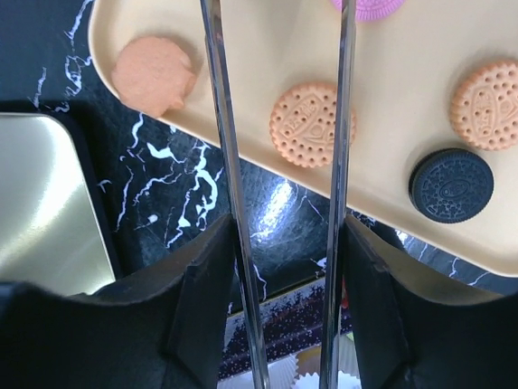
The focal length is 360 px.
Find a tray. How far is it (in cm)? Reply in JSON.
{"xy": [466, 15], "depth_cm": 18.1}
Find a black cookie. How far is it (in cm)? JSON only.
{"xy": [451, 185], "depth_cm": 20.3}
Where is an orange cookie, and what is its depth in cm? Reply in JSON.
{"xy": [497, 106], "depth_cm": 18.7}
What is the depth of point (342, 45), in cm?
18.6
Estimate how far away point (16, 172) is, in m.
0.224
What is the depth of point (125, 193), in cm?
23.0
